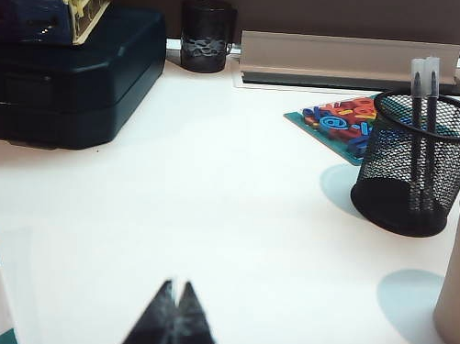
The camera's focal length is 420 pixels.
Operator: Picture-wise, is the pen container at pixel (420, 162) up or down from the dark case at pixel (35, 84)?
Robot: Down.
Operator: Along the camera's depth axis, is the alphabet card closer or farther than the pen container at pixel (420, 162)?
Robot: Farther.
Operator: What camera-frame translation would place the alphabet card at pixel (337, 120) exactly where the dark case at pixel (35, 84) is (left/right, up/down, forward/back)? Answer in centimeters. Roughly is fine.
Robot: 32 centimeters left, 3 centimeters up, 12 centimeters back.
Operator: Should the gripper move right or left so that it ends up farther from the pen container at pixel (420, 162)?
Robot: Left.
